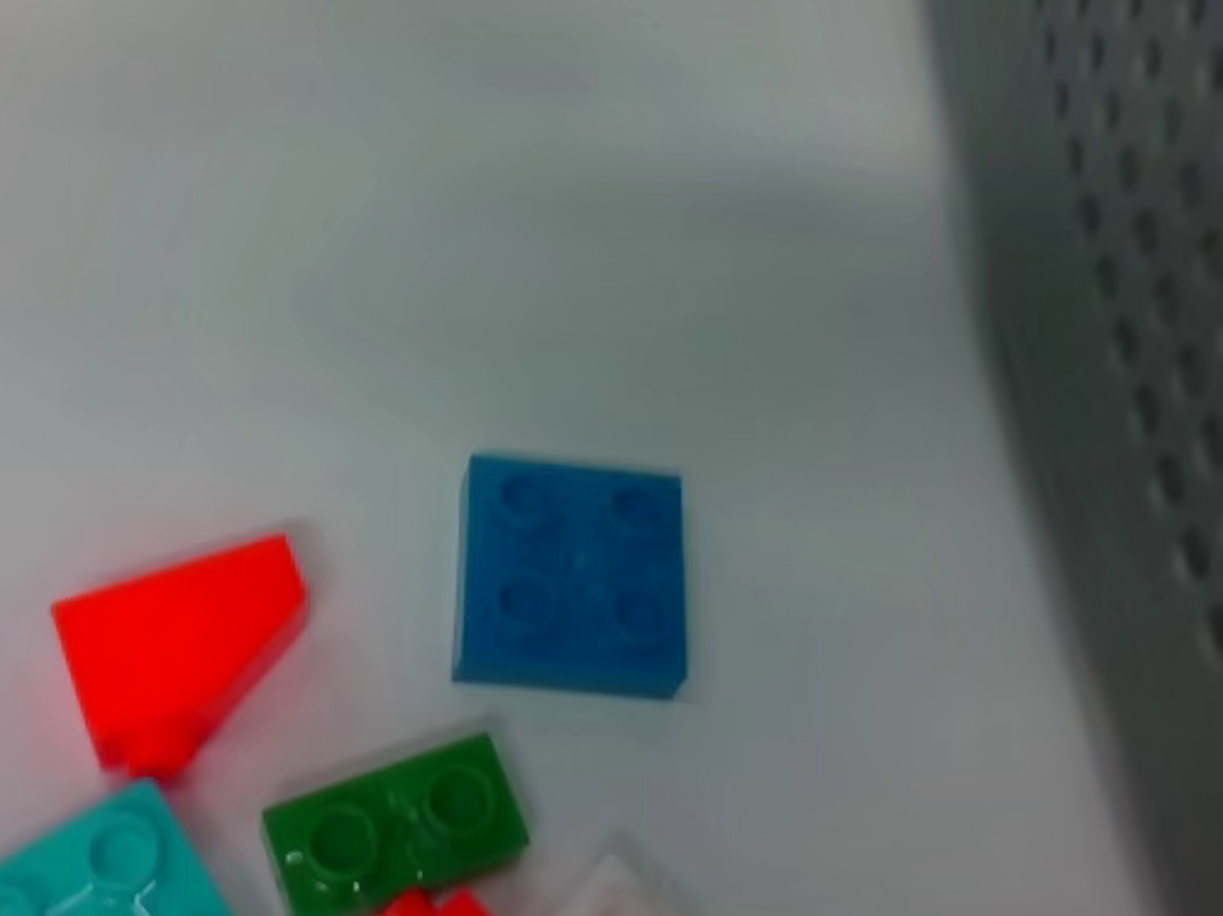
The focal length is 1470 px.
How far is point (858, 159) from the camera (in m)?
0.25
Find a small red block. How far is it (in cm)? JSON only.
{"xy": [167, 646], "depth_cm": 18.4}
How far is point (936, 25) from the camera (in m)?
0.26
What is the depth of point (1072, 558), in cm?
21.3
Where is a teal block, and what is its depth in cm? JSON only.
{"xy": [103, 914], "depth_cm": 17.4}
